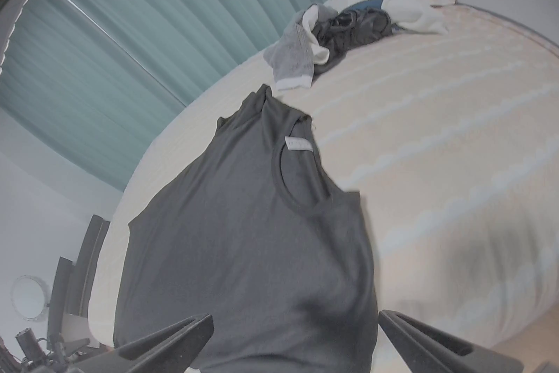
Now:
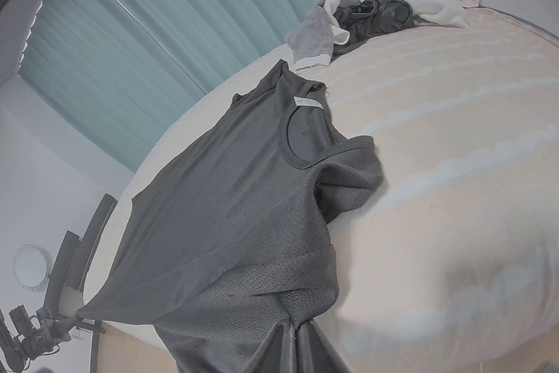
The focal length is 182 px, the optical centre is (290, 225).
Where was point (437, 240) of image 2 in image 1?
[413, 286]
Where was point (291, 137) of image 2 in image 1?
[285, 180]
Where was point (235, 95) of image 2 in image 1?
[220, 119]
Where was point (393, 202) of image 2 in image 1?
[378, 254]
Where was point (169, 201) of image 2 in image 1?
[170, 238]
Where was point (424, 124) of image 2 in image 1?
[406, 170]
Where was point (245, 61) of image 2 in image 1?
[223, 70]
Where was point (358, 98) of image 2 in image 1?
[344, 135]
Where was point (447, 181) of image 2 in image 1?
[424, 233]
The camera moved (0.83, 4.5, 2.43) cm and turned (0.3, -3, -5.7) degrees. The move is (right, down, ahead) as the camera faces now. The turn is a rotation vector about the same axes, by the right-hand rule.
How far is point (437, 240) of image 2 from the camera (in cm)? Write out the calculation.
In image 1: (413, 286)
Lens distortion: too large to triangulate
Depth: about 8.4 cm
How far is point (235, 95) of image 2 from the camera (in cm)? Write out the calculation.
In image 1: (220, 119)
Lens distortion: too large to triangulate
Depth: about 37.9 cm
